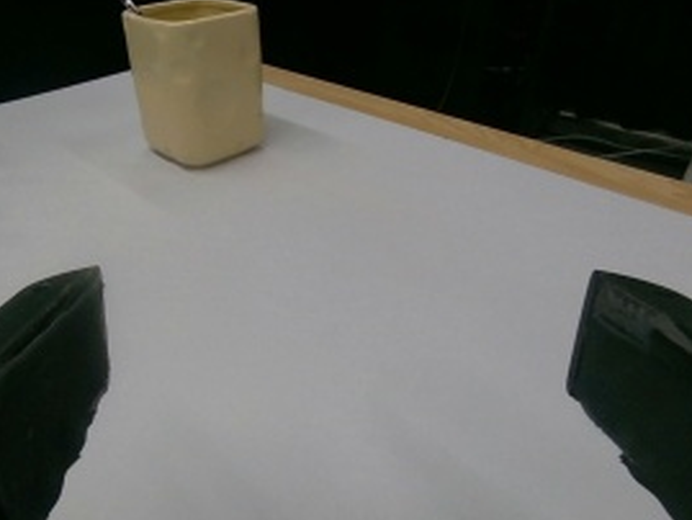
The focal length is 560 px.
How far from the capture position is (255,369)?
26.0 centimetres

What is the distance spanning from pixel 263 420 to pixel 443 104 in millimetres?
1515

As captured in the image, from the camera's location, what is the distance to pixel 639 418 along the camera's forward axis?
0.08 metres

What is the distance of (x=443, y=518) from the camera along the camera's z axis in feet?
0.67

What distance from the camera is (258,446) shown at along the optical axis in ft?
0.73

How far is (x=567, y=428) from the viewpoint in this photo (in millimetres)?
239

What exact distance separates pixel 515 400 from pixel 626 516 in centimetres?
5.9

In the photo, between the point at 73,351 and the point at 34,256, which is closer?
the point at 73,351

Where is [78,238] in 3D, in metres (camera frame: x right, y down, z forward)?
(-0.175, -0.014, 0.349)

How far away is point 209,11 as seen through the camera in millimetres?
447

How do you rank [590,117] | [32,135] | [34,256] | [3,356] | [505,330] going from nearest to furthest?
[3,356], [505,330], [34,256], [32,135], [590,117]

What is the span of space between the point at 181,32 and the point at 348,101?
282 millimetres

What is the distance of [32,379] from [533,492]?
197mm

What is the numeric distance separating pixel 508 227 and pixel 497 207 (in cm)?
2.8

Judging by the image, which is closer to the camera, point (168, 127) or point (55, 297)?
point (55, 297)

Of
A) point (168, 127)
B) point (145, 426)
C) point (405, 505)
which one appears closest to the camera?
point (405, 505)

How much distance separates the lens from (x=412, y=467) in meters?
0.22

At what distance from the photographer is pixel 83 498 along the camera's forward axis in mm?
200

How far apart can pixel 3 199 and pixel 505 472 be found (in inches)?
14.96

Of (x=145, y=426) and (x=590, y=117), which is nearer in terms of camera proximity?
(x=145, y=426)

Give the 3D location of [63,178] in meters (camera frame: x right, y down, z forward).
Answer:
(-0.223, -0.064, 0.418)

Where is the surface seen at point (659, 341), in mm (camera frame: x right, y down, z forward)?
(41, 11, 79)

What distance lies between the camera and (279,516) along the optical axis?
0.20 m
